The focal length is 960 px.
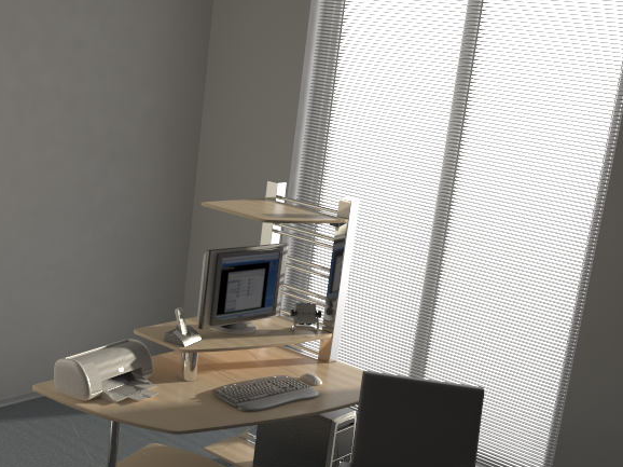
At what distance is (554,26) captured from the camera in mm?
5043

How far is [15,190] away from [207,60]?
64.3 inches

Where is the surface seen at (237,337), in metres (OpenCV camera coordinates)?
(-0.35, 0.49, 4.52)

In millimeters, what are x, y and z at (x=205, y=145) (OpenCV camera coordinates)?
(-707, -587, 6395)

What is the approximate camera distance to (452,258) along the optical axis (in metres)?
5.39

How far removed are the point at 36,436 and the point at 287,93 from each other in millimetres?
2508

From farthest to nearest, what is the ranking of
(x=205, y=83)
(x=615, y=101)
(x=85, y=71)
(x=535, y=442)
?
(x=205, y=83) → (x=85, y=71) → (x=535, y=442) → (x=615, y=101)

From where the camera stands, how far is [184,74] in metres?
6.19

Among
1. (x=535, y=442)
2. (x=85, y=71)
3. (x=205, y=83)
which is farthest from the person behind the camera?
(x=205, y=83)

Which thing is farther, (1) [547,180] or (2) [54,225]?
(2) [54,225]

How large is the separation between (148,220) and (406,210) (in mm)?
1707

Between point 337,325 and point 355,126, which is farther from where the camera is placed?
point 355,126

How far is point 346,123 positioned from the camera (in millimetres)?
5752

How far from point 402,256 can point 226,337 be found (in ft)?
4.83

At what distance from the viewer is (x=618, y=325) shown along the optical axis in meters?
4.75

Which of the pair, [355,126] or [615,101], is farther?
[355,126]

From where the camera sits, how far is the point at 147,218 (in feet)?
20.3

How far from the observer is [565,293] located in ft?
16.3

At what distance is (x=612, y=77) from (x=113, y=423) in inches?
114

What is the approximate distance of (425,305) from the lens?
551cm

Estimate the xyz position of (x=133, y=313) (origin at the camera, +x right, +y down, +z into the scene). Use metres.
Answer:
(-1.17, 0.53, 6.28)

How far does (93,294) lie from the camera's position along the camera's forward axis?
5.97 m

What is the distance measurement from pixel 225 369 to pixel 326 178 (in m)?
1.76
